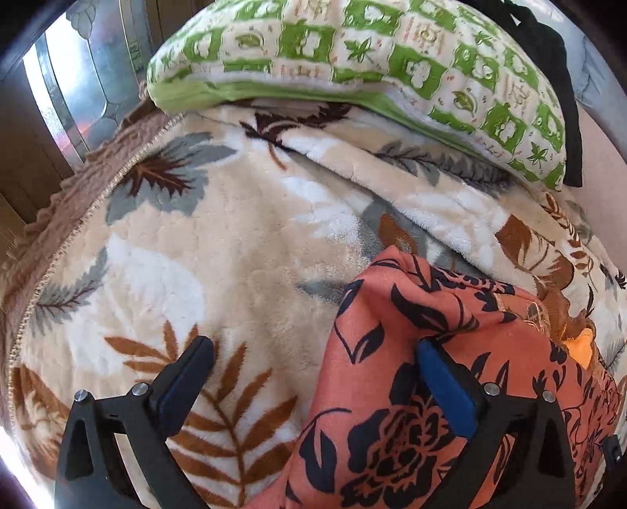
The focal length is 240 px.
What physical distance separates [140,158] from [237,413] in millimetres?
265

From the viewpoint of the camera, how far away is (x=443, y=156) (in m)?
0.207

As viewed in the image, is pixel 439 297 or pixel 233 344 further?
pixel 233 344

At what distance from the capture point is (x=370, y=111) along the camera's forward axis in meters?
0.206

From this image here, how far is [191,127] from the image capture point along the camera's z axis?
218mm

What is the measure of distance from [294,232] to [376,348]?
0.308 ft

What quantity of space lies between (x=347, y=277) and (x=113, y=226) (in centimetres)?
20.3

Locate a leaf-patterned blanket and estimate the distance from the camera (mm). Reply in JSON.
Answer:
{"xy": [235, 255], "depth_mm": 147}

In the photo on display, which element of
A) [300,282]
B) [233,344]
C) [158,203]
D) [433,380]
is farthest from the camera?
[158,203]

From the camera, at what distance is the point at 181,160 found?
0.193 m

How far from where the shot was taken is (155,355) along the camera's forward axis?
0.115 m

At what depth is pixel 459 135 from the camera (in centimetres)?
16.7

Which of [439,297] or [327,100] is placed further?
[327,100]

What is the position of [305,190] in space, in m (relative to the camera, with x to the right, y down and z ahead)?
(-0.005, -0.058, 0.171)

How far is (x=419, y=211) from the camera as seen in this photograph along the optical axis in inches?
6.27

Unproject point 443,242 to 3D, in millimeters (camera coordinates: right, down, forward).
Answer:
(97, -20, 157)

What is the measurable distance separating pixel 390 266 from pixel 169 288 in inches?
5.23

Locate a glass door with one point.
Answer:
[78, 78]

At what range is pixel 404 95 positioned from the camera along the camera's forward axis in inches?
6.16
